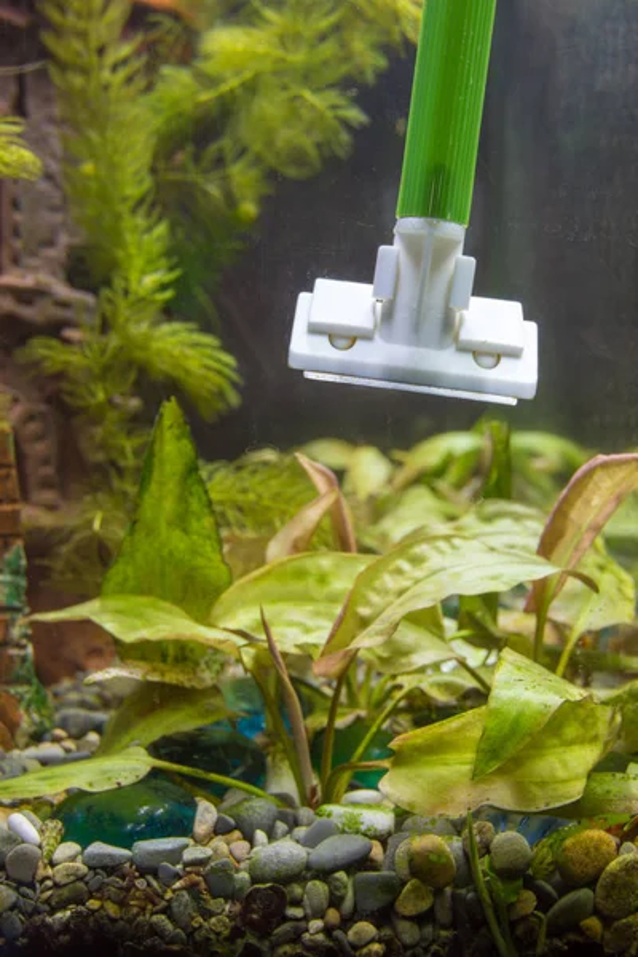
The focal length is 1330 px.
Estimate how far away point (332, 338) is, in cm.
32.9
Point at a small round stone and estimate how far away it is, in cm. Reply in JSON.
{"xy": [586, 857], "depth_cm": 32.5}
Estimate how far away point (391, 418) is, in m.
0.427
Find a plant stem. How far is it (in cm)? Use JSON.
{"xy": [294, 718], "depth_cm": 38.4}
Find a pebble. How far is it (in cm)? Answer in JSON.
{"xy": [361, 819], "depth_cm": 35.0}
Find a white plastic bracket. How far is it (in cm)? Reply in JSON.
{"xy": [417, 324], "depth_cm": 32.9}
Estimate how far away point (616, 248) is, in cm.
40.4
